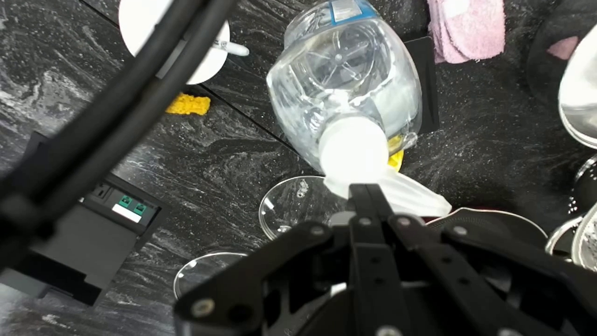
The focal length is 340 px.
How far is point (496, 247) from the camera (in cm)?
11.0
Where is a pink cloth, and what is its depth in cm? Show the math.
Pixel: (468, 32)
Edge pixels: (429, 31), (504, 31)
Size in the image = 504 - 429 = 75 px
Actual size ~ 8.2 cm
Distance = focal length * actual size / size in the image = 340 * 8.2 / 75 = 37.2 cm
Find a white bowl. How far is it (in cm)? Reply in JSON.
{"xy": [140, 28], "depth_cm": 39.2}
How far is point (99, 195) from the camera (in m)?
0.58
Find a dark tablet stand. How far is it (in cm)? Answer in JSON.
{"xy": [89, 237], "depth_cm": 60.2}
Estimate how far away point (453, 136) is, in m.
0.49
